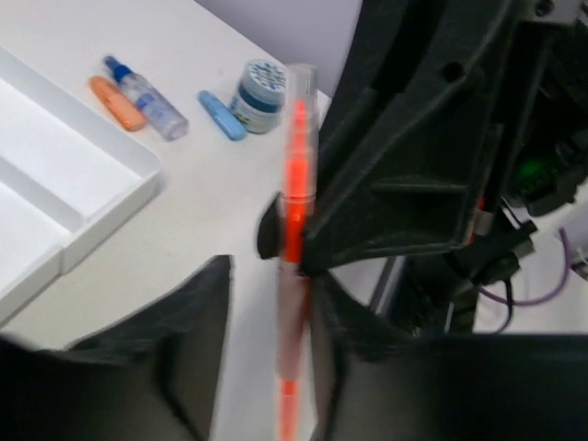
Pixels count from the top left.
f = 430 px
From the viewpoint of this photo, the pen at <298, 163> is 12 cm away.
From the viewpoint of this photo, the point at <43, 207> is 36 cm away.
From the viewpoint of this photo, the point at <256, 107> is 53 cm away.
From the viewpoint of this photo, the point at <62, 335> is 32 cm away.
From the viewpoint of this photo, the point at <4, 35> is 47 cm away.
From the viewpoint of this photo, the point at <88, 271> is 36 cm away.
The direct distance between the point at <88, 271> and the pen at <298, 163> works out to 30 cm.
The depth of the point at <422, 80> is 14 cm.
